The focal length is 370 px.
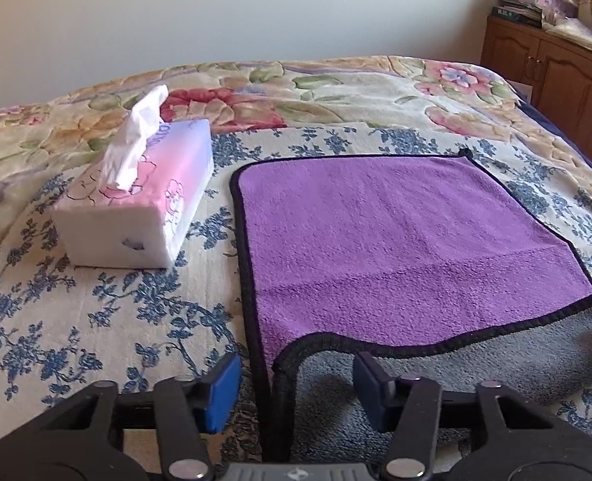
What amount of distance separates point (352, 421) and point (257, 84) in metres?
0.662

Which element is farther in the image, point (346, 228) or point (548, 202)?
point (548, 202)

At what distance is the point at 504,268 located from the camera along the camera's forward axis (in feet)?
0.801

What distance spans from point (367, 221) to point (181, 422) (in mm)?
241

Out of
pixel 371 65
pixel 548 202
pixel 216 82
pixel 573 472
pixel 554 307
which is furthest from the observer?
pixel 371 65

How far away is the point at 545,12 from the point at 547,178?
1349 mm

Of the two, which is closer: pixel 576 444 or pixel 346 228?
pixel 576 444

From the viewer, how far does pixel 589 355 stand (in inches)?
6.35

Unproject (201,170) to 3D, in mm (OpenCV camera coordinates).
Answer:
(-82, -63, 313)

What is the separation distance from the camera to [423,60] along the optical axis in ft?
2.730

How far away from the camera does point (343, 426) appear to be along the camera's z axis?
0.129m

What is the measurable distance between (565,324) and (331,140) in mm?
320

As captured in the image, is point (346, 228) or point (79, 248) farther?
point (346, 228)

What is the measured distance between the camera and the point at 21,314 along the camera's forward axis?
207 mm

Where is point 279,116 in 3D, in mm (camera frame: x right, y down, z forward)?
(-26, -196, 559)

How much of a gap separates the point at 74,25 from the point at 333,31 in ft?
3.600

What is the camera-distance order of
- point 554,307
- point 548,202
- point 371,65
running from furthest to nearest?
point 371,65 > point 548,202 > point 554,307

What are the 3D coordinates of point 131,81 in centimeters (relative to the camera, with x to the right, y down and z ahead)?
(-36.0, -35.7, 70.1)

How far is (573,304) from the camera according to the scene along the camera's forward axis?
20.6cm

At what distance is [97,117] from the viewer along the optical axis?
0.572 meters

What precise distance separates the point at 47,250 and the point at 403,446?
1.015 ft

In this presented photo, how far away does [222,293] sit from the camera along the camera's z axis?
23.1cm

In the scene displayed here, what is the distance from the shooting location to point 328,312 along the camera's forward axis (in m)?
0.213
